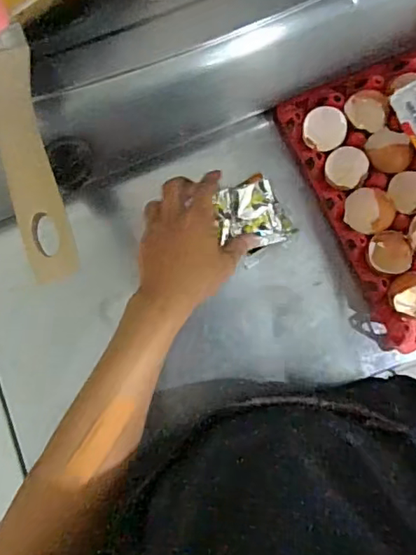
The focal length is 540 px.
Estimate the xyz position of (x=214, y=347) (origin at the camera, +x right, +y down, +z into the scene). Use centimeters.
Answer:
(0.5, 6.6, 55.9)

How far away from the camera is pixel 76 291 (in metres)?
0.587

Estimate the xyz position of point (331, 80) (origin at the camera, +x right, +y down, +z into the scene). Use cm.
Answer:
(13.2, -21.4, 57.2)

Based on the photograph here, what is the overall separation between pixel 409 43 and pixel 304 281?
0.274m

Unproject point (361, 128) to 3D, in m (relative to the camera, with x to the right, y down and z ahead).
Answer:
(0.155, -0.155, 0.550)

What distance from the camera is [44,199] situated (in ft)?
1.174

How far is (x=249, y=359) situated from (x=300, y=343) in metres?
0.055

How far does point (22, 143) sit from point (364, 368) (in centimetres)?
40.2

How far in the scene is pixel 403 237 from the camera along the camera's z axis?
21.04 inches

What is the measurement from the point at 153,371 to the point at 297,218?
252 millimetres

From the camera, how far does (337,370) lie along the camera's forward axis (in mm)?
575

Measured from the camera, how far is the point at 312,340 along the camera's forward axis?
1.885 ft

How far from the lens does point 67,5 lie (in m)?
0.455

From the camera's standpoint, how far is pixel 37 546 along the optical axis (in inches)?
14.33

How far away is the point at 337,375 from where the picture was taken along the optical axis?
1.883 feet

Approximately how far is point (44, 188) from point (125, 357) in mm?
149

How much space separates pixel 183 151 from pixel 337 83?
0.181m

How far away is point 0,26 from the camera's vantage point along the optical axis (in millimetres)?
359
